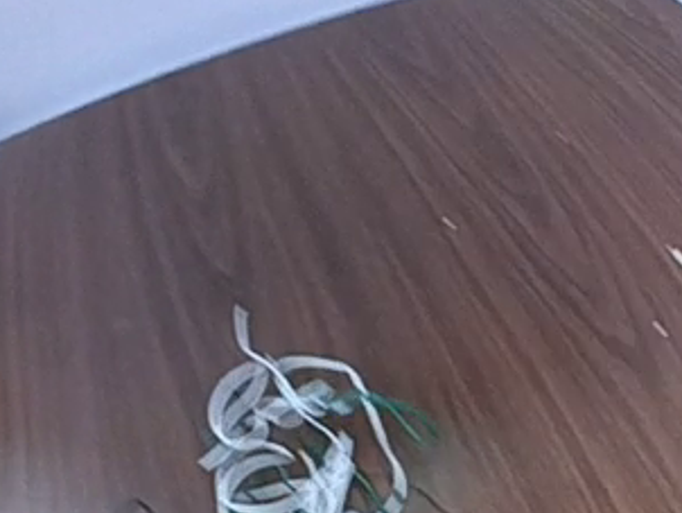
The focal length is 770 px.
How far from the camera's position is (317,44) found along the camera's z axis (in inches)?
24.75

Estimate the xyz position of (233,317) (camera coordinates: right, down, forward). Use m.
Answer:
(-0.063, 0.036, 0.450)

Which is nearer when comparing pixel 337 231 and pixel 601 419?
pixel 601 419

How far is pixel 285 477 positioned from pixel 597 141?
30.5 centimetres

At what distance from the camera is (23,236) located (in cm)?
53.6

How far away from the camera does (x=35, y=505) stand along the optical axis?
0.388 m

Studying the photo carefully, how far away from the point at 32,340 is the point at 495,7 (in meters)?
0.451

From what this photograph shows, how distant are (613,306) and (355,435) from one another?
160 mm

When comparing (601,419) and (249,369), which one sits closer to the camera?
(601,419)

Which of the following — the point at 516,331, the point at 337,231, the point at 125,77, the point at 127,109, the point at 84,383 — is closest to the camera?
the point at 516,331

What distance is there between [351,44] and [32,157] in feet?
0.910

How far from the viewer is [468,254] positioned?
452 millimetres

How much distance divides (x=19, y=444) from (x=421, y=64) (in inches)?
15.63

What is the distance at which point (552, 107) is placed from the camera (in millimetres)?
527

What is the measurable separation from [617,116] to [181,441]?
1.186ft

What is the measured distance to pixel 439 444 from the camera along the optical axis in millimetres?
374

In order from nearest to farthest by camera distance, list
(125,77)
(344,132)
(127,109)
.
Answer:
(344,132), (127,109), (125,77)

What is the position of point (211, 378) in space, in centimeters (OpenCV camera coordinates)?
(-7.3, 6.8, 42.4)

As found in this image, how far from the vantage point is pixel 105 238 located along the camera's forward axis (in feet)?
1.693

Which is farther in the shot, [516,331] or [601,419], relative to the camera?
[516,331]

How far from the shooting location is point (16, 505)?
1.281 ft

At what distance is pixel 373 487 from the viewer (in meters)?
0.365

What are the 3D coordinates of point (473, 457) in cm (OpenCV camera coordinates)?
(6.5, 9.9, 36.6)
